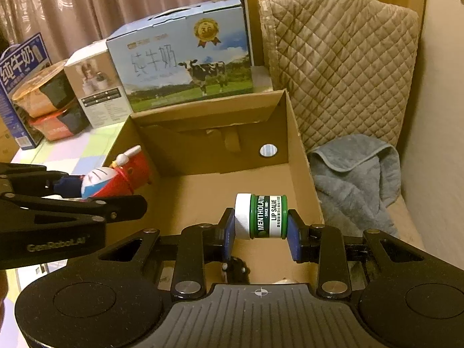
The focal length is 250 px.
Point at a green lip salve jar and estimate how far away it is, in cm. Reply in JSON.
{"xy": [260, 215], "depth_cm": 13.3}
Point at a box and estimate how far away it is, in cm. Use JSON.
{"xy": [186, 54], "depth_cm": 43.7}
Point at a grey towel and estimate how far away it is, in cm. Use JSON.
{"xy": [355, 170], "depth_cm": 63.3}
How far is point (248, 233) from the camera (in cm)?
13.0
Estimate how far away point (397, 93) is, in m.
0.606
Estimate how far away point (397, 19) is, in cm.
48.2
